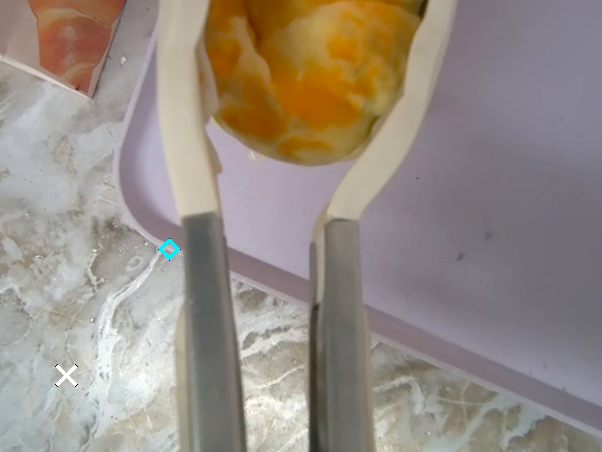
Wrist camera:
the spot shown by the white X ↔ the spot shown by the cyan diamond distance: 8.6 centimeters
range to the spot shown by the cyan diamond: 17.6 centimeters
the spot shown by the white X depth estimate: 19.4 centimeters
